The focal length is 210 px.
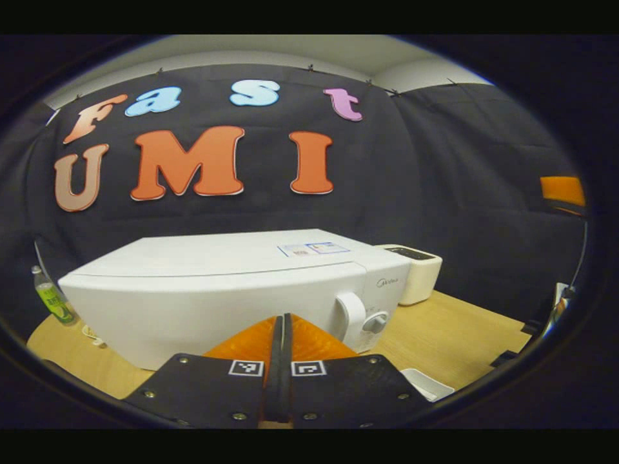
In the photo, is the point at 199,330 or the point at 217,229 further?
the point at 217,229

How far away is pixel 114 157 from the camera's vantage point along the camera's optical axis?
0.426m

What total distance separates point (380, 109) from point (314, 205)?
697 mm

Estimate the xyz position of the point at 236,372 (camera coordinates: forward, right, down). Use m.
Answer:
(0.060, -0.026, 0.064)

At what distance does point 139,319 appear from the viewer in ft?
0.368

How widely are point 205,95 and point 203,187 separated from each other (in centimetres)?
41.0

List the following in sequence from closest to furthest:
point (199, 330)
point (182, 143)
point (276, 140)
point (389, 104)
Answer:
point (199, 330) → point (182, 143) → point (276, 140) → point (389, 104)

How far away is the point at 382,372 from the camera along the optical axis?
0.063 m

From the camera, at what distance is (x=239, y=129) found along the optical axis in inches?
23.35

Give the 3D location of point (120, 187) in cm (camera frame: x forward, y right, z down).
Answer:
(46.5, -63.0, -18.2)

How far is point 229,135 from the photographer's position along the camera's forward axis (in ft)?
1.917

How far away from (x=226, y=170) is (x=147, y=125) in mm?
369

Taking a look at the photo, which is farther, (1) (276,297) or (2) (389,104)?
(2) (389,104)

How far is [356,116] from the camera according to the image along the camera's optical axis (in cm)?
78.2

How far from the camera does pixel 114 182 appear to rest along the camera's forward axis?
44.9 centimetres

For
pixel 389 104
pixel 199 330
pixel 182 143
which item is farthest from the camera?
pixel 389 104

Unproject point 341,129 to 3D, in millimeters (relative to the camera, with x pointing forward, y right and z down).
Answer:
(754, 151, -479)

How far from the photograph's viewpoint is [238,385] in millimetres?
52

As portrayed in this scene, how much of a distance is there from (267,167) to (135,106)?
62.1 centimetres

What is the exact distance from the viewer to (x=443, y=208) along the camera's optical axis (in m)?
0.824

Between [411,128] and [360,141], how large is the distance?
0.403m

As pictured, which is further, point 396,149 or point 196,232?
point 396,149

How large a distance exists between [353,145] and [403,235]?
0.536 meters
